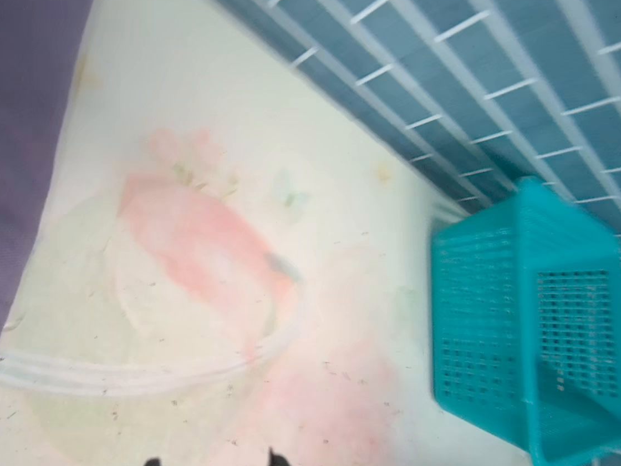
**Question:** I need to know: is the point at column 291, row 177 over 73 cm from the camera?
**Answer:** no

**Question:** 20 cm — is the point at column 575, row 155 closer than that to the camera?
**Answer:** no

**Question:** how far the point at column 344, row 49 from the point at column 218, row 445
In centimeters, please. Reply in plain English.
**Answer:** Measured in 3D, the distance from the point at column 344, row 49 to the point at column 218, row 445 is 32.1 cm.

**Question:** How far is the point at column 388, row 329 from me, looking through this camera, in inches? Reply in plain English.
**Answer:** The estimated depth of the point at column 388, row 329 from the camera is 16.5 in.

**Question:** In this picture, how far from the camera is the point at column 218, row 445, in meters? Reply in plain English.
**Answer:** Looking through the camera, the point at column 218, row 445 is about 0.257 m away.

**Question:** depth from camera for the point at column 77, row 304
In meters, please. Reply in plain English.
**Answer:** The point at column 77, row 304 appears at a camera distance of 0.196 m.

